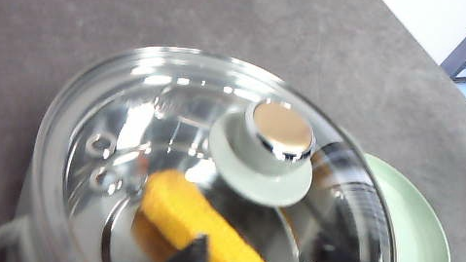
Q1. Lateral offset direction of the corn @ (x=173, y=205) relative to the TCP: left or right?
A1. left

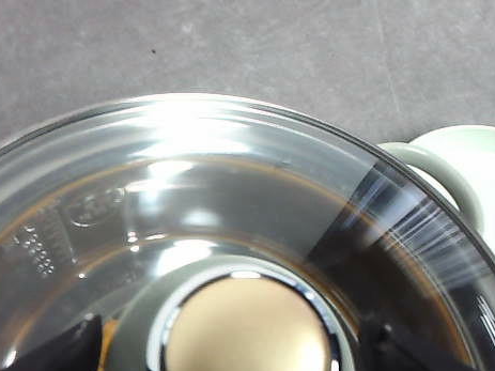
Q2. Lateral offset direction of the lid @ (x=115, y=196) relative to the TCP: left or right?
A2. left

